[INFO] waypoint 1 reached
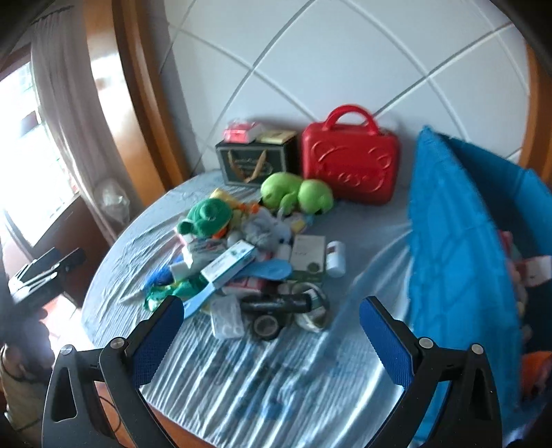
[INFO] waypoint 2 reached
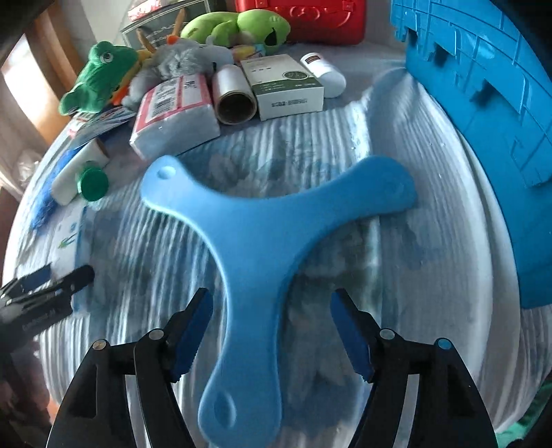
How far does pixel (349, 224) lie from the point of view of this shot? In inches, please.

Approximately 5.9 in

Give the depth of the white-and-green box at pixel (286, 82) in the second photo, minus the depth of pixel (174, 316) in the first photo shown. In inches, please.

3.5 in

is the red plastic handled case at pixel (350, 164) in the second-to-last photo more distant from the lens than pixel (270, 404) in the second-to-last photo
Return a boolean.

True

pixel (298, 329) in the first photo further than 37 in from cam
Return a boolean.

False

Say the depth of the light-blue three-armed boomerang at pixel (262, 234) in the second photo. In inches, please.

Approximately 5.5 in

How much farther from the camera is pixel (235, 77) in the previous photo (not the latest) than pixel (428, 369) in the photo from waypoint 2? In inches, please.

22.2 in

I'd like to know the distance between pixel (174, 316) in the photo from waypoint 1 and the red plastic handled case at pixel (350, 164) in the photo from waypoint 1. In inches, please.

Approximately 22.6 in

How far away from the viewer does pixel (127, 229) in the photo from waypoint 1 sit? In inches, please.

Approximately 28.5 in

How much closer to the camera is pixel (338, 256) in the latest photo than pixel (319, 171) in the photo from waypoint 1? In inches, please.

17.8 in

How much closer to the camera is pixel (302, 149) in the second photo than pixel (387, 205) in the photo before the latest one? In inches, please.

17.0 in

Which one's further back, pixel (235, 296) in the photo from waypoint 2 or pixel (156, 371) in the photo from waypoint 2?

Pixel (235, 296) in the photo from waypoint 2

